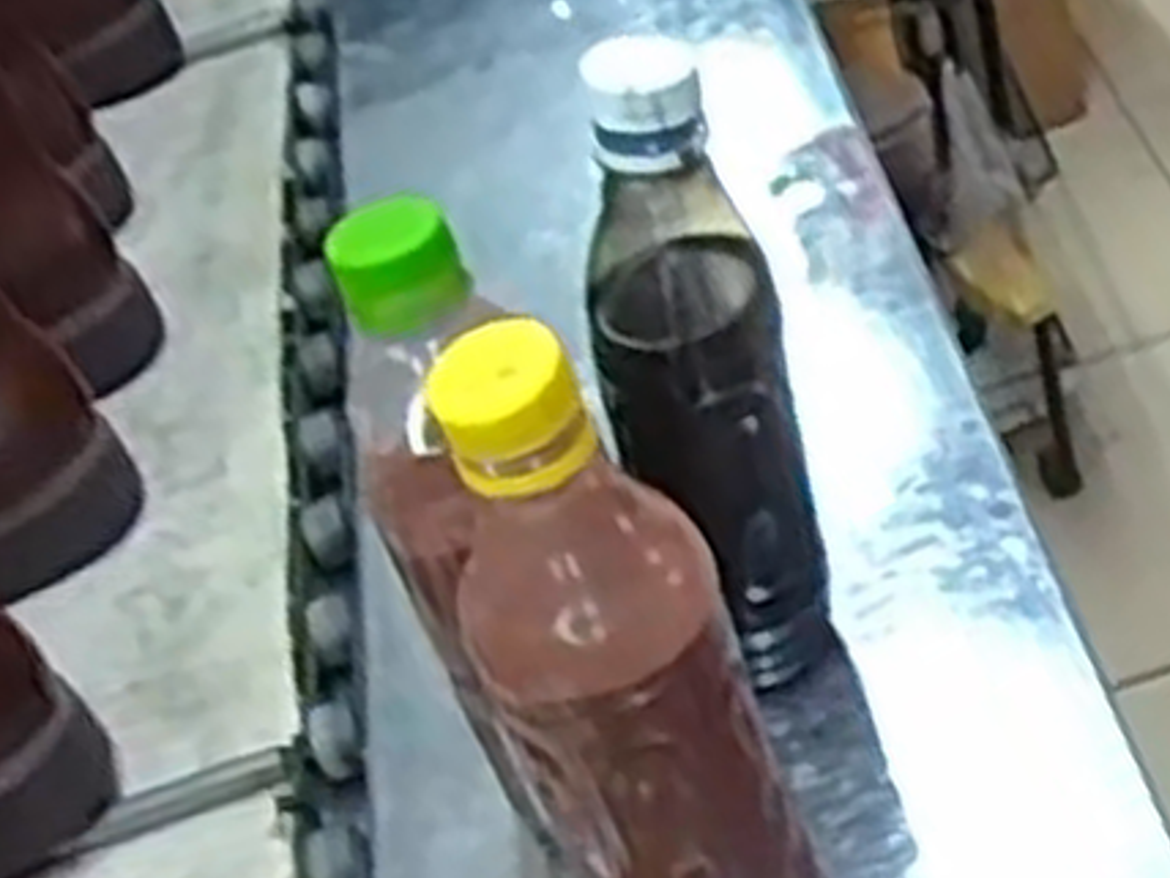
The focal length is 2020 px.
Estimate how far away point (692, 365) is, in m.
0.550
